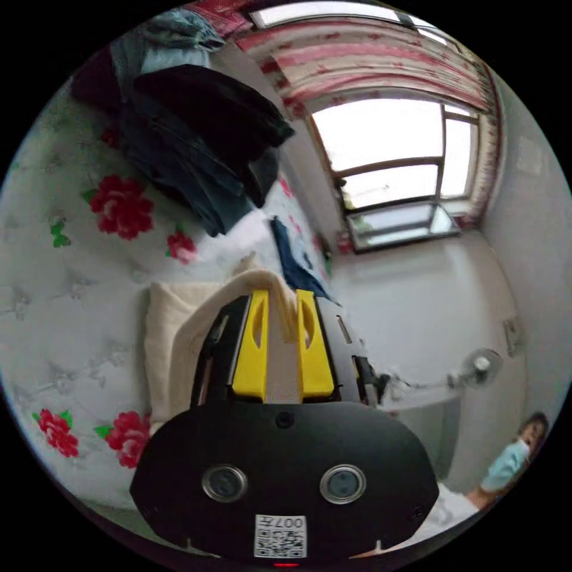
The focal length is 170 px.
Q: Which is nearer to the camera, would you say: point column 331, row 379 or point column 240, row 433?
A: point column 240, row 433
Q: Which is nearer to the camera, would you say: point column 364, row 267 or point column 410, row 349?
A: point column 410, row 349
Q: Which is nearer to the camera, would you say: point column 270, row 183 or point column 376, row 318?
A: point column 270, row 183
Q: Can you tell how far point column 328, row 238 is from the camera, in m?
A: 2.18
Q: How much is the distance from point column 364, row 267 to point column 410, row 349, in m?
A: 1.19
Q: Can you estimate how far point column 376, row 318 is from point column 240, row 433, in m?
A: 2.09
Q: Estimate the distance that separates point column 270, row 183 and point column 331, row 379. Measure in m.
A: 0.37
